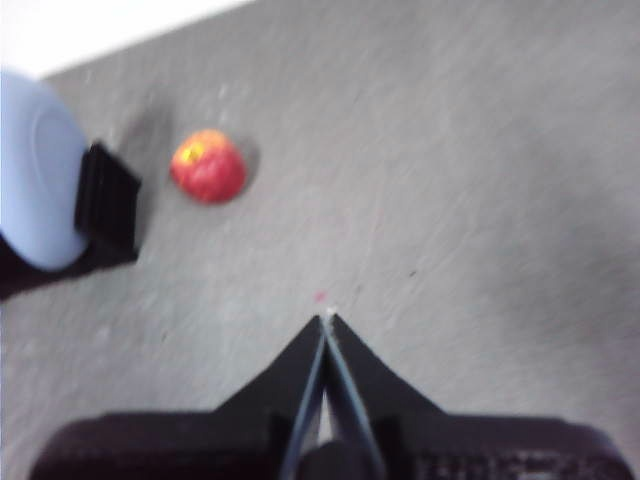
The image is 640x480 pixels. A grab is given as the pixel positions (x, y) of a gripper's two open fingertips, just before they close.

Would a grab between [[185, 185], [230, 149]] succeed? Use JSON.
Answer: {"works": false, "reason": "too_narrow"}

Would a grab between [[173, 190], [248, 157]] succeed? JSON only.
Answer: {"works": true}

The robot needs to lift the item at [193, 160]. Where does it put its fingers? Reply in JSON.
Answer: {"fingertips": [[180, 195], [239, 146]]}

